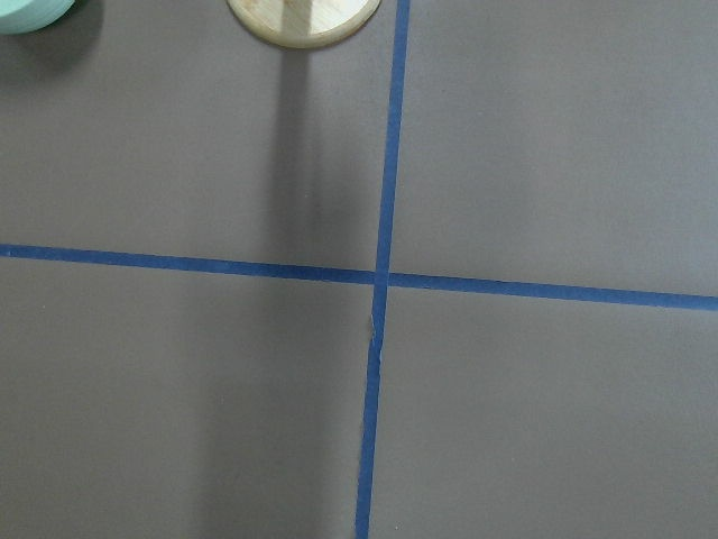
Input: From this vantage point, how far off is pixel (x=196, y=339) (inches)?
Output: 15.2
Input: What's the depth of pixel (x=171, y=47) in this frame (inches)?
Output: 16.1
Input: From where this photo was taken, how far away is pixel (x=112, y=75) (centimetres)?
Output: 40.9
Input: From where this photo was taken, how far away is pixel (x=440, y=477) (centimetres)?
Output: 36.9
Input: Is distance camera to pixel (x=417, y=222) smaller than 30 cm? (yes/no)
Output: No
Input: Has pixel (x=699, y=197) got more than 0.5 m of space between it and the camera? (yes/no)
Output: No
